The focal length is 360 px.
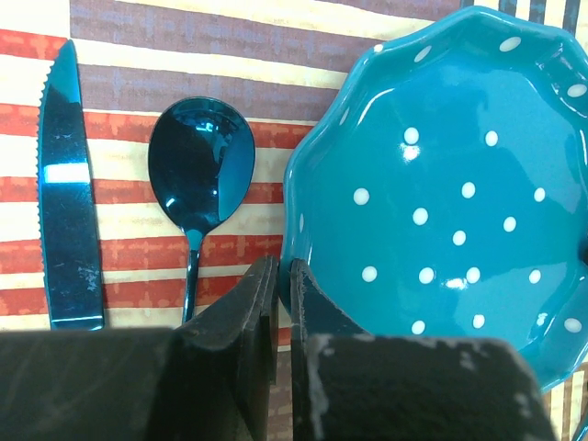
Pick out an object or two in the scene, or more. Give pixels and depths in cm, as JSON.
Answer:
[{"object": "plate", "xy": [441, 184], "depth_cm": 17.2}, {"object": "blue knife", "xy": [63, 184], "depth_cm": 13.3}, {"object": "blue spoon", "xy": [200, 165], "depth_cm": 13.8}]

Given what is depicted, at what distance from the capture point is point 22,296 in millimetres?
135

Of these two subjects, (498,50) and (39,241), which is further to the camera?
(498,50)

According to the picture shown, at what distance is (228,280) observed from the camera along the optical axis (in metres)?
0.157

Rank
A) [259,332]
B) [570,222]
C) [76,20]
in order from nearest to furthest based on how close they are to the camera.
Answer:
[259,332]
[76,20]
[570,222]

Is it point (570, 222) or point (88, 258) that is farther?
point (570, 222)

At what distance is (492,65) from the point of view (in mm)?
168

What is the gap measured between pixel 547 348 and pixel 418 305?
0.092 metres

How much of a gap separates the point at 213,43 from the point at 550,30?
0.148 metres

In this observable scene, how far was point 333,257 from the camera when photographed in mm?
164

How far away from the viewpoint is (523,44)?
0.532ft

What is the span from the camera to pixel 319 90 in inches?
6.21

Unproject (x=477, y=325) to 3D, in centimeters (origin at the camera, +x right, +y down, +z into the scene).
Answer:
(9.8, 5.5, 19.4)

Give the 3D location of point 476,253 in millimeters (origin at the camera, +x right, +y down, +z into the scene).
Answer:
(92, 15, 185)

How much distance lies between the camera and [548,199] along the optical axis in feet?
0.628

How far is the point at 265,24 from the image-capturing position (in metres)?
0.147

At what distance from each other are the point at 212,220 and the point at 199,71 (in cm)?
6.0

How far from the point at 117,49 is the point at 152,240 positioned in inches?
2.89
